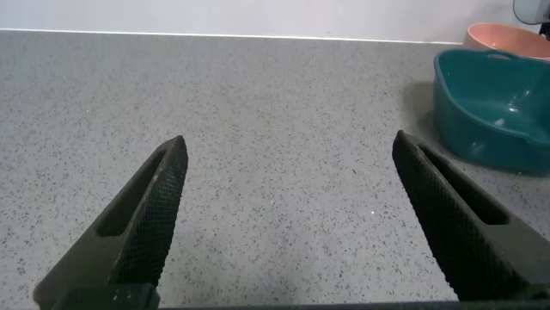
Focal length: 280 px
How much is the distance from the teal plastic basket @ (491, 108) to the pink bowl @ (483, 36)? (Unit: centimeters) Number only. 18.7
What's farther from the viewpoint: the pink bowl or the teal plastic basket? pink bowl
